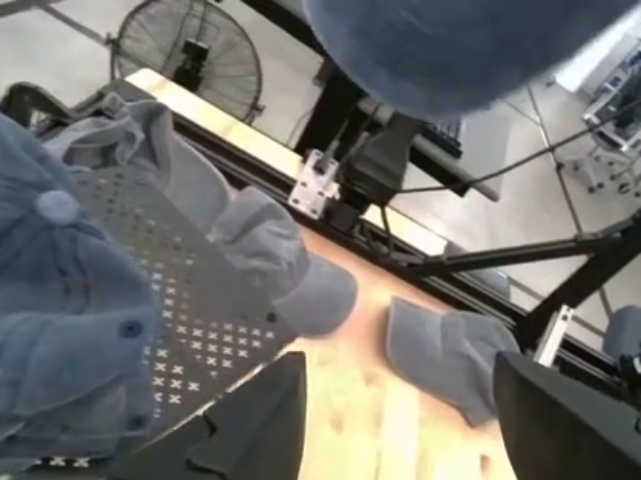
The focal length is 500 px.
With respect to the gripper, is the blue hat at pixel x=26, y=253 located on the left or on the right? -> left
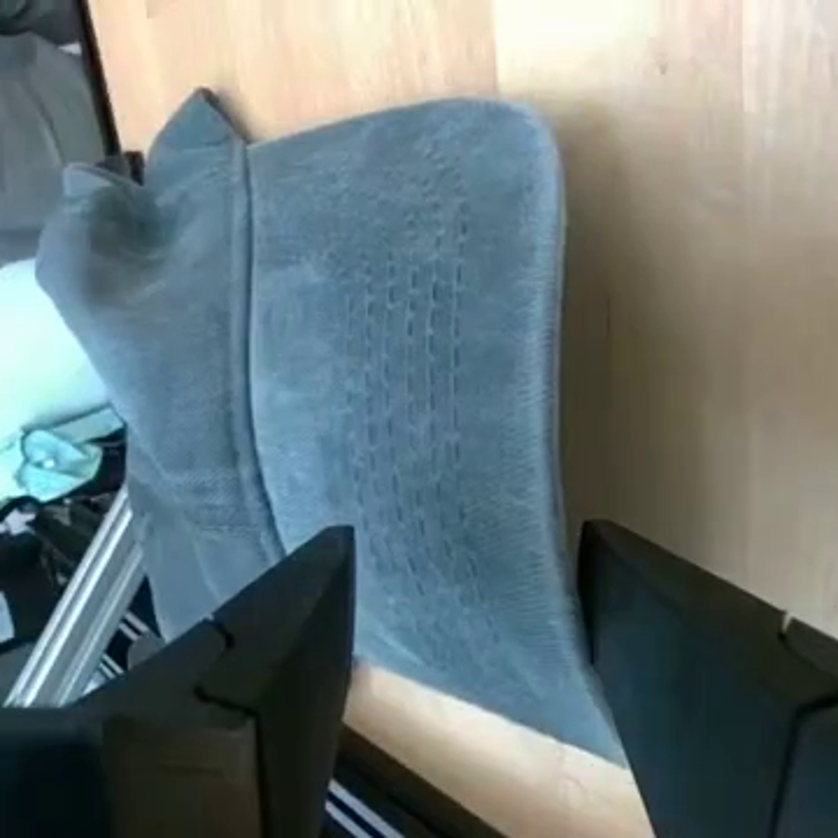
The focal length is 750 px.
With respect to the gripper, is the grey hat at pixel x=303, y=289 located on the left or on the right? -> left
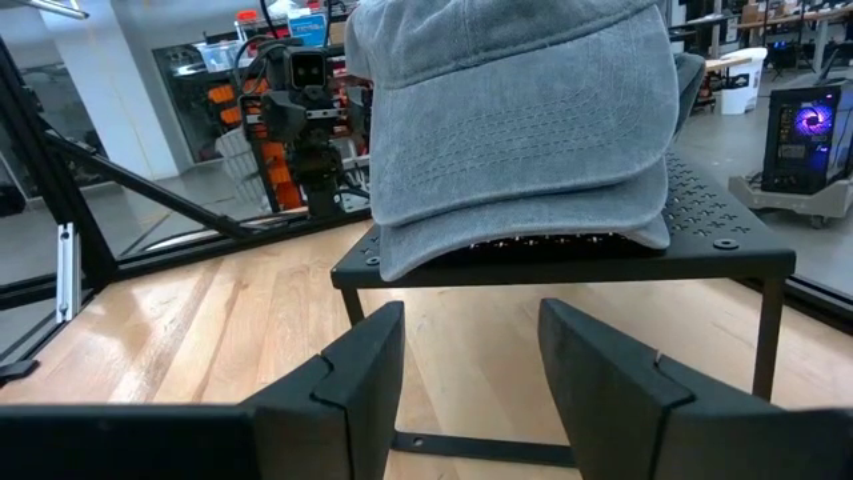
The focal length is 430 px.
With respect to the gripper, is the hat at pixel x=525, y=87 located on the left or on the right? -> right
